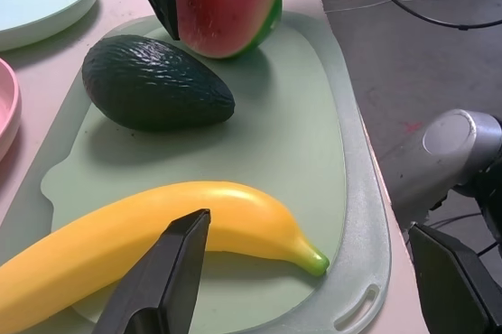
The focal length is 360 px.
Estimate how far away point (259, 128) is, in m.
0.25
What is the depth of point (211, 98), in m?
0.23
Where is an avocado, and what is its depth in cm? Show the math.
Location: (158, 82)
Endpoints: (81, 70), (234, 103)
Size in the image = sqrt((234 - 81)**2 + (103 - 70)**2) = 157 px
Physical size ~ 9.8 cm
Depth = focal length * physical size / size in the image = 360 * 9.8 / 157 = 22.5 cm
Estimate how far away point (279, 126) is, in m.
0.25
